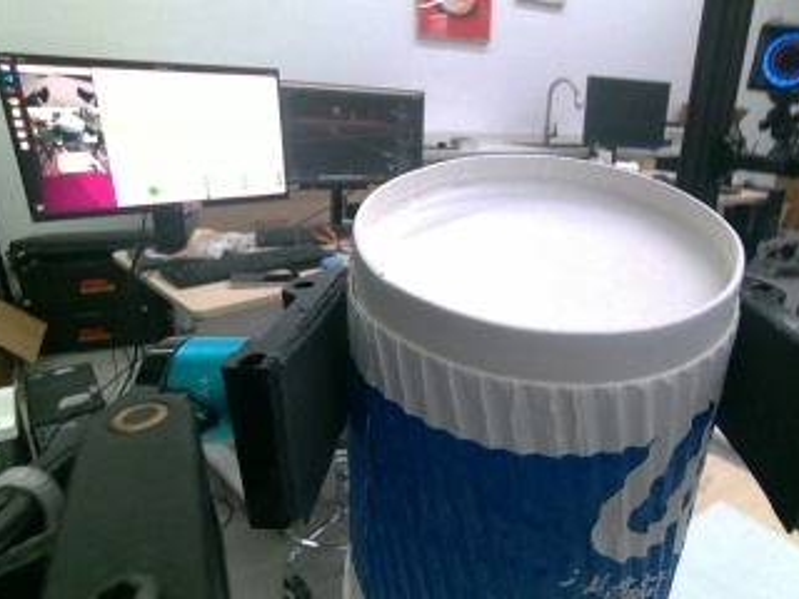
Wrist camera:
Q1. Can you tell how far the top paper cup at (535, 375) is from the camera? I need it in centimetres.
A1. Close to 6.8 centimetres.

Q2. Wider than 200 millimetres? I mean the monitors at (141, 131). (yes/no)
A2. yes

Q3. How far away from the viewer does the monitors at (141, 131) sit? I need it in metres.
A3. Maybe 1.326 metres.

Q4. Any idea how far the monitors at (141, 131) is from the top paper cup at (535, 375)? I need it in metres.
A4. About 1.569 metres.

